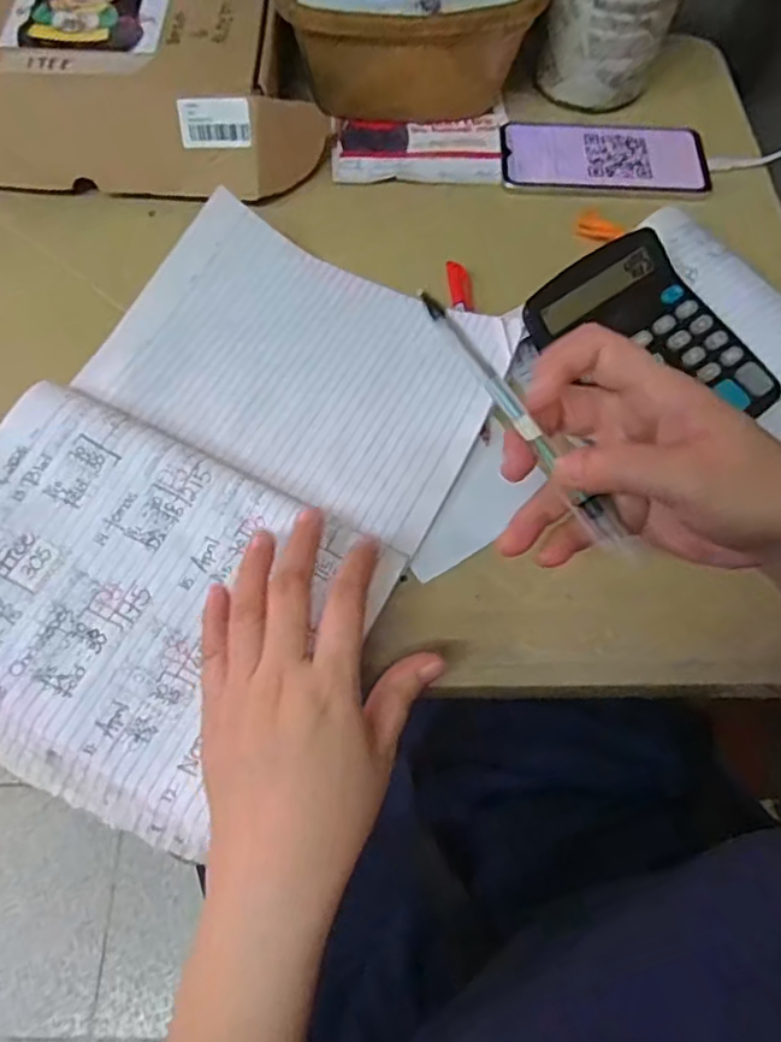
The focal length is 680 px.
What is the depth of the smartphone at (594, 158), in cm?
53.4
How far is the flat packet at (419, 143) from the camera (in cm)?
54.6
